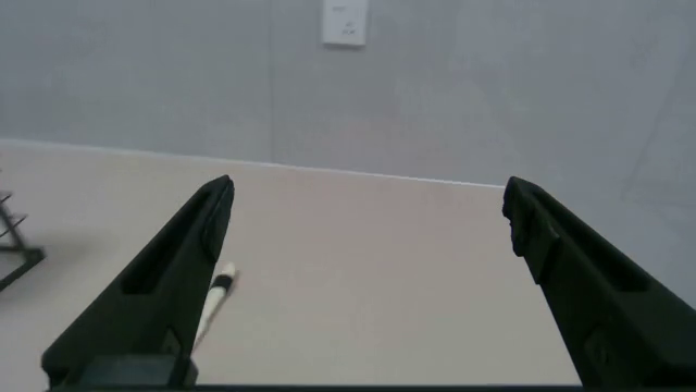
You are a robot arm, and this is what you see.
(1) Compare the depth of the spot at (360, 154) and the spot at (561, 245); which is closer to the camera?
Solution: the spot at (561, 245)
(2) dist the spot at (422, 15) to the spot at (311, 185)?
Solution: 35.4 cm
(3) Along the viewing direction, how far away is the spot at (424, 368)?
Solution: 36.9 cm
